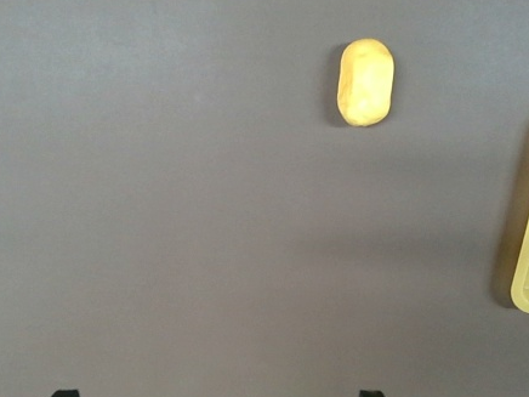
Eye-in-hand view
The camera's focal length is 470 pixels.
**Question:** How wide do my fingers need to spread to hold the potato, in centimeters?
**Answer:** The potato is roughly 5.6 cm across.

**Question:** Actual length of the potato, please. (Unit: centimeters)
**Answer:** Measured end to end, the potato is approximately 9.2 cm.

**Question:** Camera-to-potato range, in centimeters?
**Answer:** The potato is at a depth of 50.8 cm.

